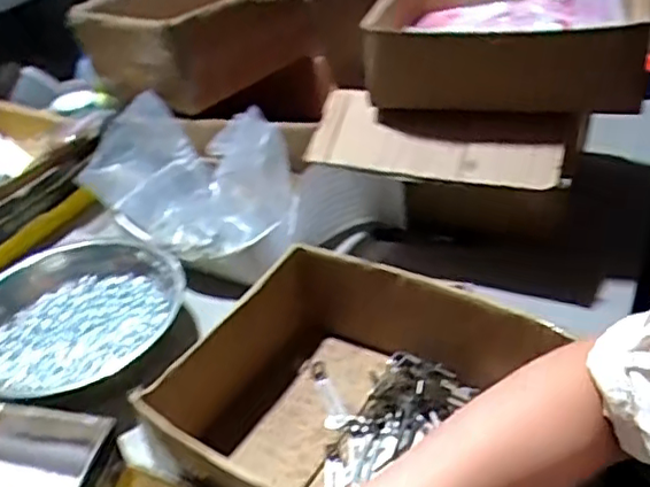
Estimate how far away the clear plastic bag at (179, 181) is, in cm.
89.2
